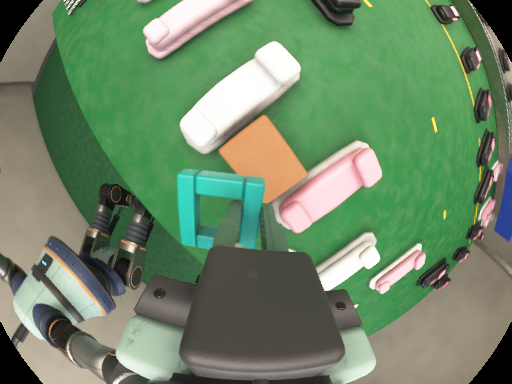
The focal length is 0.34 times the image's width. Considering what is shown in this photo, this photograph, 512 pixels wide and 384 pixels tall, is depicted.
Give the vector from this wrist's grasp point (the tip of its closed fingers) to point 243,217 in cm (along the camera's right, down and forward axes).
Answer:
(-0.7, 0.6, -1.1)

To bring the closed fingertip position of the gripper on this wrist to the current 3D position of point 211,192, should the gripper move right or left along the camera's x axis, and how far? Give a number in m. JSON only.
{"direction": "left", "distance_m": 0.034}

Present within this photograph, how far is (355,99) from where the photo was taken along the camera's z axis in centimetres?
30.8

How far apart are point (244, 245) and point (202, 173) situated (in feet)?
0.267

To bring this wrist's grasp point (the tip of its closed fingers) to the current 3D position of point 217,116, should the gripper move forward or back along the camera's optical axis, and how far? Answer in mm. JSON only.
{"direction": "forward", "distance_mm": 109}

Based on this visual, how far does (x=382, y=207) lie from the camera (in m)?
0.403

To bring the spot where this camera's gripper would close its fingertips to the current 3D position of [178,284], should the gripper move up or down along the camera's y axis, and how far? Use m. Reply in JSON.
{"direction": "down", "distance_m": 0.017}

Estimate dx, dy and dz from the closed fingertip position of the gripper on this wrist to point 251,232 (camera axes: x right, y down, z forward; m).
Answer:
(0.000, 0.022, -0.006)

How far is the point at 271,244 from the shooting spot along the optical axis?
10.4 cm

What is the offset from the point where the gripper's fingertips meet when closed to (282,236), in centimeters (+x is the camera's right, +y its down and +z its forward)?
(2.3, 1.3, -5.5)

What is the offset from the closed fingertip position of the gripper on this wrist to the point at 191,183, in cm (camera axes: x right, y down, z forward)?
(-5.2, -2.4, -2.3)

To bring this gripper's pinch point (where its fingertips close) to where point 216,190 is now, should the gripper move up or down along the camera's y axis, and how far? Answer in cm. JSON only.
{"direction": "up", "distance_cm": 1.8}

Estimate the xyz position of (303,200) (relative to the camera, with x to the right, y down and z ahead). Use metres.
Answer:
(0.094, 0.017, 0.332)

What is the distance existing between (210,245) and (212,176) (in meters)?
0.073

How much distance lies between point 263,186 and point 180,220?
8.8 cm

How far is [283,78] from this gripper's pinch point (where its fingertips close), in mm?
219

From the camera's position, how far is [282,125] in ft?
1.098

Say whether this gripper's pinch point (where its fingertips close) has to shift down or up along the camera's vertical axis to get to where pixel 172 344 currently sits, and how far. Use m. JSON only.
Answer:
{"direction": "down", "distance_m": 0.026}

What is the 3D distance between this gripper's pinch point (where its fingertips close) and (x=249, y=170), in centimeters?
13.0

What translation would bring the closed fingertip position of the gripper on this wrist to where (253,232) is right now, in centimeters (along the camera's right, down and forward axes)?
(0.2, 2.2, -0.6)
